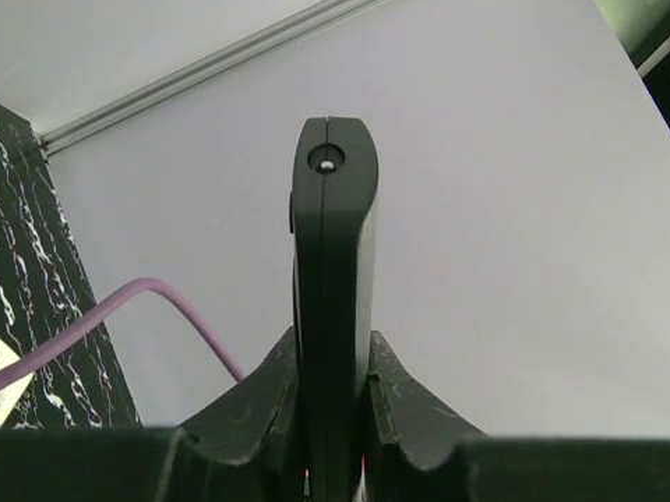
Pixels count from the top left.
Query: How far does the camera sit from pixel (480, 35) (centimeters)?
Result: Pixel (480, 35) is at a depth of 92.0 cm.
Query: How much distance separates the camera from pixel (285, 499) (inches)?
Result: The camera is separated from pixel (285, 499) by 2.9 in.
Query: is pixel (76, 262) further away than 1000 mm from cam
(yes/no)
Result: No
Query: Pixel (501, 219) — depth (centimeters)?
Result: The distance between the lens and pixel (501, 219) is 86.8 cm.
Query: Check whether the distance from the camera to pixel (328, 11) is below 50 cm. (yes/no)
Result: No
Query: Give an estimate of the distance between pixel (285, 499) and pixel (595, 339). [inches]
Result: Taking depth into account, pixel (285, 499) and pixel (595, 339) are 33.8 in apart.
